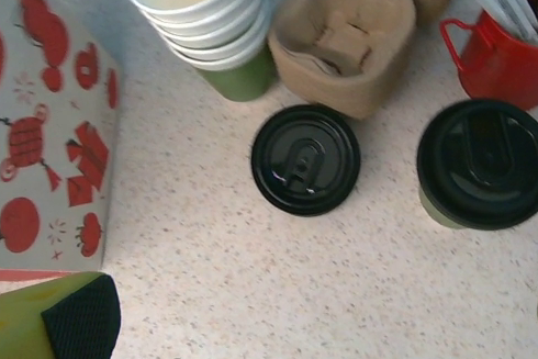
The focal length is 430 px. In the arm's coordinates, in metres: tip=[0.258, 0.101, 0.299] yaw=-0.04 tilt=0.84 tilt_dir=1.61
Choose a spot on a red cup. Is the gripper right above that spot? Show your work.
Red cup: at (504, 68)
Where the gripper would land: (354, 301)
Error right in the image ≈ 0.126 m
Error up in the image ≈ 0.170 m
Image right, in the arm's axes = (cos(yaw), sin(yaw)) = (cos(-0.04), sin(-0.04)) = (0.999, -0.040)
Image up, in the arm's axes = (-sin(yaw), cos(yaw)) = (0.040, 0.999)
Move = error right * image right + error up * image up = 0.126 * (0.999, -0.040) + 0.170 * (0.040, 0.999) = (0.133, 0.165) m
Goal = tip + move = (0.258, 0.101) + (0.133, 0.165) = (0.391, 0.266) m
Distance to move = sqrt(0.133^2 + 0.165^2) = 0.212 m
Lined up (within 0.02 m)? 0.212 >= 0.02, so no
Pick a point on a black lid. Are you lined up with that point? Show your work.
Black lid: at (306, 158)
Where the gripper would land: (354, 301)
Error right in the image ≈ -0.034 m
Error up in the image ≈ 0.112 m
Image right, in the arm's axes = (cos(yaw), sin(yaw)) = (cos(-0.04), sin(-0.04)) = (0.999, -0.040)
Image up, in the arm's axes = (-sin(yaw), cos(yaw)) = (0.040, 0.999)
Move = error right * image right + error up * image up = -0.034 * (0.999, -0.040) + 0.112 * (0.040, 0.999) = (-0.029, 0.113) m
Goal = tip + move = (0.258, 0.101) + (-0.029, 0.113) = (0.229, 0.214) m
Distance to move = sqrt((-0.029)^2 + 0.113^2) = 0.117 m
Lined up (within 0.02 m)? 0.117 >= 0.02, so no
